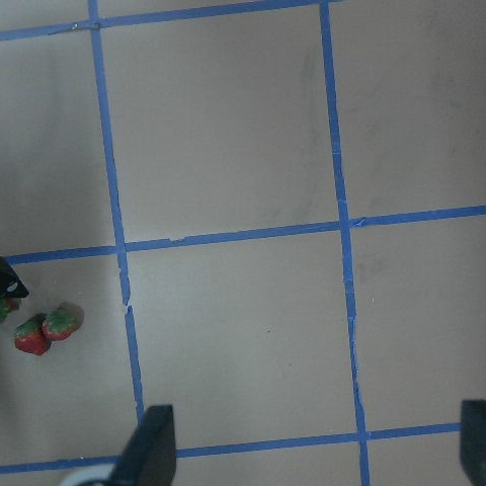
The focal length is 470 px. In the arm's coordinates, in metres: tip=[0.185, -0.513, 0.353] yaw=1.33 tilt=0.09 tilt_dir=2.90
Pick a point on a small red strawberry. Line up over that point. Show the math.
Small red strawberry: pixel (30, 339)
Where the gripper would land: (294, 293)
Error right in the image ≈ -0.279 m
Error up in the image ≈ -0.039 m
Image right, in the arm's axes = (cos(yaw), sin(yaw)) = (cos(1.33), sin(1.33)) = (0.238, 0.971)
Image up, in the arm's axes = (-sin(yaw), cos(yaw)) = (-0.971, 0.238)
Move = error right × image right + error up × image up = -0.279 × (0.238, 0.971) + (-0.039) × (-0.971, 0.238) = (-0.029, -0.280) m
Goal = tip + move = (0.185, -0.513) + (-0.029, -0.280) = (0.156, -0.793) m
Length of the move = √((-0.029)² + (-0.280)²) = 0.281 m
Lined up to begin with (within 0.02 m)? 0.281 ≥ 0.02, so no
